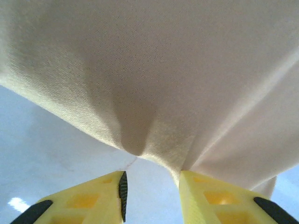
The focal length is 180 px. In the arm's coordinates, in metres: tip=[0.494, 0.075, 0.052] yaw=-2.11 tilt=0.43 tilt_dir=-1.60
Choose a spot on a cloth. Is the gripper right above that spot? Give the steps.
Cloth: pixel (163, 70)
Spot straight below the gripper: (135, 154)
Error right in the picture ≈ 0.007 m
Error up in the picture ≈ 0.054 m
Picture right, in the arm's axes = (cos(yaw), sin(yaw)) = (cos(-2.11), sin(-2.11)) = (-0.513, -0.858)
Picture up, in the arm's axes = (-sin(yaw), cos(yaw)) = (0.858, -0.513)
Move = error right × picture right + error up × picture up = 0.007 × (-0.513, -0.858) + 0.054 × (0.858, -0.513) = (0.043, -0.034) m
Target = tip + move = (0.494, 0.075) + (0.043, -0.034) = (0.537, 0.041) m
Length of the move = √(0.043² + (-0.034)²) = 0.055 m
Lined up (within 0.02 m)? 0.055 ≥ 0.02, so no
